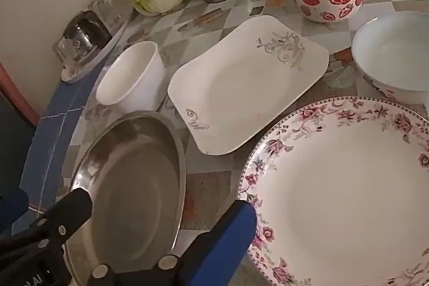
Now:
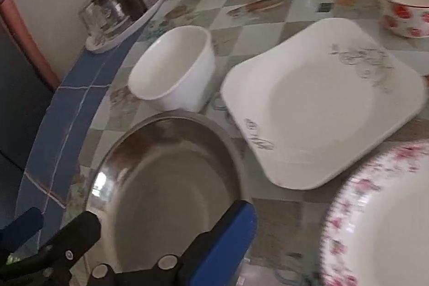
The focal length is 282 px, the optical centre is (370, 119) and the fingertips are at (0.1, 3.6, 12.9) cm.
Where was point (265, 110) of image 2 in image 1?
[203, 101]
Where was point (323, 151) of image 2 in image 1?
[247, 124]
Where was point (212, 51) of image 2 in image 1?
[161, 59]
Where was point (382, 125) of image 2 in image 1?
[293, 95]
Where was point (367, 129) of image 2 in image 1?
[283, 102]
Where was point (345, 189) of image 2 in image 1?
[257, 149]
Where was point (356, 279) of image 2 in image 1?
[272, 230]
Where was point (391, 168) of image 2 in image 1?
[298, 129]
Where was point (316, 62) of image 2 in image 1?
[245, 55]
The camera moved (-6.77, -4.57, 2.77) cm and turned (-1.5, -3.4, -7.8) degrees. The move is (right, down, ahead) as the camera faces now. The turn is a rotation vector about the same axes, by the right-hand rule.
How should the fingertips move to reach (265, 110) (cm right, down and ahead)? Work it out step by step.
In image 1: (203, 101)
Lens distortion: too large to triangulate
Estimated depth ≈ 27.6 cm
Right of the camera ≈ -10.9 cm
Down from the camera ≈ -1.0 cm
From the fingertips = (right, down, depth) − fingertips = (-10.9, -1.0, 27.6) − (0.1, 3.6, 12.9) = (-11.0, -4.6, 14.7) cm
Between the fingers? no
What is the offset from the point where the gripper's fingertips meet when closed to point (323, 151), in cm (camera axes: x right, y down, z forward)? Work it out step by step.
In image 1: (247, 124)
Lens distortion: too large to triangulate
Estimated depth ≈ 25.0 cm
Right of the camera = (x − centre x) × depth / focal length = (323 − 370) × 25.0 / 282 = -4.2 cm
Down from the camera = (y − centre y) × depth / focal length = (151 − 119) × 25.0 / 282 = 2.8 cm
From the fingertips = (right, down, depth) − fingertips = (-4.2, 2.8, 25.0) − (0.1, 3.6, 12.9) = (-4.3, -0.8, 12.1) cm
Between the fingers? no
